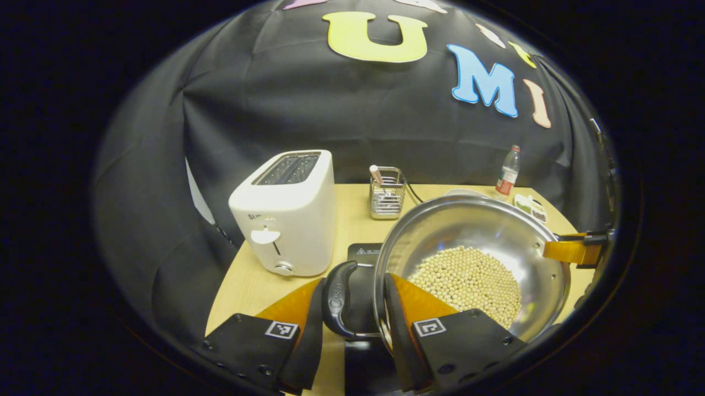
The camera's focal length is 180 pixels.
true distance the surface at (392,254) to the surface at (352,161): 42.9 cm
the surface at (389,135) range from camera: 49.1 cm
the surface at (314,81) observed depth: 36.7 cm
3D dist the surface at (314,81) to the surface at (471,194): 61.7 cm
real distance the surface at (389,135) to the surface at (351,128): 11.7 cm
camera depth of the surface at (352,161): 54.3 cm
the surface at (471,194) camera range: 48.5 cm
